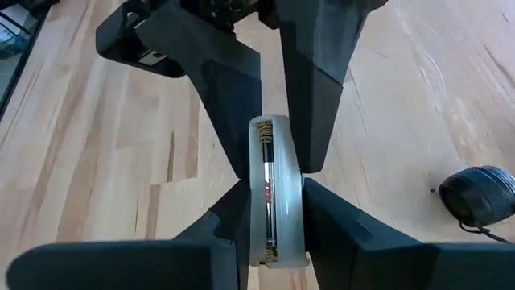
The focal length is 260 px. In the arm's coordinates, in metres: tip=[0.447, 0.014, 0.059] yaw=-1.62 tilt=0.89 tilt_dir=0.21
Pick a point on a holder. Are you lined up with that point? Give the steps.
Holder: at (269, 200)
Spot straight below the gripper: (282, 189)
Offset right in the picture ≈ 0.001 m
Offset up in the picture ≈ -0.011 m
Picture right, in the arm's axes = (cos(yaw), sin(yaw)) = (cos(-1.62), sin(-1.62)) = (-0.049, -0.999)
Picture up, in the arm's axes = (-sin(yaw), cos(yaw)) = (0.999, -0.049)
Move = offset right × picture right + offset up × picture up = 0.001 × (-0.049, -0.999) + (-0.011) × (0.999, -0.049) = (-0.011, 0.000) m
New position = tip + move = (0.447, 0.014) + (-0.011, 0.000) = (0.436, 0.014) m
Length of the move = √((-0.011)² + 0.000²) = 0.011 m
Lined up (within 0.02 m)? 0.011 < 0.02, so yes
